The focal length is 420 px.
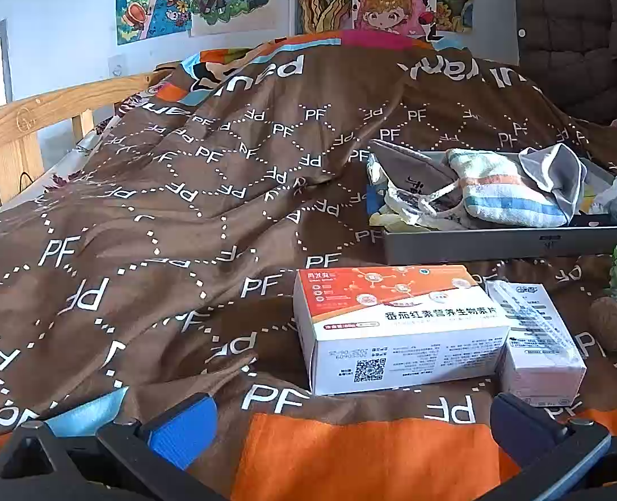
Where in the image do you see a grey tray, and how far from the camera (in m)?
(519, 239), 0.384 m

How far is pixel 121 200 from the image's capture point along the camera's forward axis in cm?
37.3

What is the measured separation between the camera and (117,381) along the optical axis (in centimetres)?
22.5

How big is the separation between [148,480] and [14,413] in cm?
16.8

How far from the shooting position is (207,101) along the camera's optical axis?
0.76 metres

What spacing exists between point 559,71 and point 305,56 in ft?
1.89

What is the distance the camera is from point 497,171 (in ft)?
1.31

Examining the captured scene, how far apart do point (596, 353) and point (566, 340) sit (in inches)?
2.17

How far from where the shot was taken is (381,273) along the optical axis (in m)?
0.30

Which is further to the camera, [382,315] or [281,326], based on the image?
[281,326]

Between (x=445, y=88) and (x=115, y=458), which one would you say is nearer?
(x=115, y=458)

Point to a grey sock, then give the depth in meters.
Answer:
[559, 173], 0.402 meters

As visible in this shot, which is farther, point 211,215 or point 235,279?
point 211,215

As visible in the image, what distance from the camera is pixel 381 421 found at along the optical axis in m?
0.21

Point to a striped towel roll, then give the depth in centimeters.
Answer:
(508, 199), 38.6 centimeters

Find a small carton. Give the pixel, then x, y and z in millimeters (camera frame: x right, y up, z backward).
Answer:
(536, 346), at (151, -62, -249)

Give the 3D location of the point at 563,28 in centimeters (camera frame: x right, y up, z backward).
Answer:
(57.5, 55.0, -77.1)

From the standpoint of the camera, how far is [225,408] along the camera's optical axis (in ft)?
0.69

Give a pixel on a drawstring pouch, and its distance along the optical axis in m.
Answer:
(417, 199), 0.420 m

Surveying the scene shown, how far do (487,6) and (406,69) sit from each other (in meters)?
0.64

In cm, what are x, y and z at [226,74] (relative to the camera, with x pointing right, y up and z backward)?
(-22.1, 46.5, -103.8)

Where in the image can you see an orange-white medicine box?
(400,329)

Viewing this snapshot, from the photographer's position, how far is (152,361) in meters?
0.26
